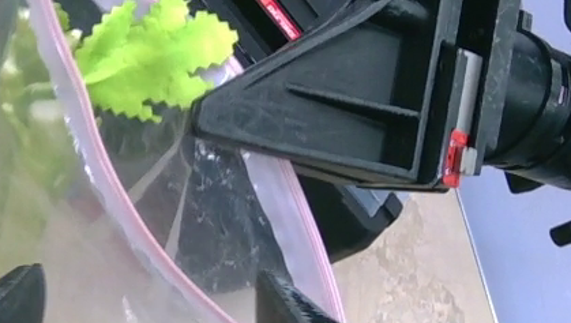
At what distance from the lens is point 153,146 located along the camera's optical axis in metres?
0.207

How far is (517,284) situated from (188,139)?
0.848m

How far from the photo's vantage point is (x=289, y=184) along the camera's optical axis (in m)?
0.217

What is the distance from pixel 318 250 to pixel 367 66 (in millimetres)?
69

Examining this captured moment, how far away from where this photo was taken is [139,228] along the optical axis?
184 mm

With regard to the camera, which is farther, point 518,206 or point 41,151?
point 518,206

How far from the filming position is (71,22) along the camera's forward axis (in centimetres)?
20.6

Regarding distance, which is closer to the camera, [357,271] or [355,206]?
[355,206]

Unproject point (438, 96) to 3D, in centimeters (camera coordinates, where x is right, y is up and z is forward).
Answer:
(5.2, 2.3, 22.0)

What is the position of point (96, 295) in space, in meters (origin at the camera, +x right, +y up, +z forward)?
(-0.071, -0.050, 0.211)

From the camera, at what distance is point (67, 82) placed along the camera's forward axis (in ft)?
0.598

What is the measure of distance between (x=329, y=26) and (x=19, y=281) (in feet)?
0.464

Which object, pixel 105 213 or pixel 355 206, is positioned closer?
pixel 105 213

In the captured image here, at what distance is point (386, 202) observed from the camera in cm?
47.2

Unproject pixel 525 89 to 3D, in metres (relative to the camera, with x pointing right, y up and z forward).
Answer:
(0.089, 0.027, 0.245)

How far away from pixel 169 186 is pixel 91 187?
0.108ft

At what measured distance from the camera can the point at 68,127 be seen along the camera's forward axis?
0.187m

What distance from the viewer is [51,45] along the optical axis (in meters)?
0.184

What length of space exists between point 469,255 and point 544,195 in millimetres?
138

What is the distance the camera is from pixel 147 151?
20.8 centimetres

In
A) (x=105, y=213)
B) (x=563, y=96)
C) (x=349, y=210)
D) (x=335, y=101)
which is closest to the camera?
(x=105, y=213)

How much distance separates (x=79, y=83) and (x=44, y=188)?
0.155ft

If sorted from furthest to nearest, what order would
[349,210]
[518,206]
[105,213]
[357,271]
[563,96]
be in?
1. [518,206]
2. [357,271]
3. [349,210]
4. [563,96]
5. [105,213]
